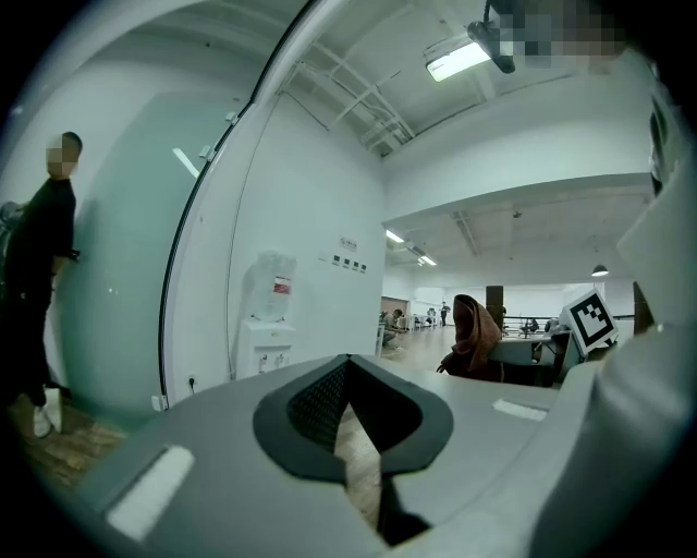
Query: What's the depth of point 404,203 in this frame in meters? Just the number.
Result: 1.83
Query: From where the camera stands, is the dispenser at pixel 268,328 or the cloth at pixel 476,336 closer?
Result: cloth
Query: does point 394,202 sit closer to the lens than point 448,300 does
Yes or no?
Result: yes
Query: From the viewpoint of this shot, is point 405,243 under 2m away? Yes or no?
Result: no
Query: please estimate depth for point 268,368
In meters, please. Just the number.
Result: 0.87
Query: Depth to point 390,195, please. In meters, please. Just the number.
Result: 2.02
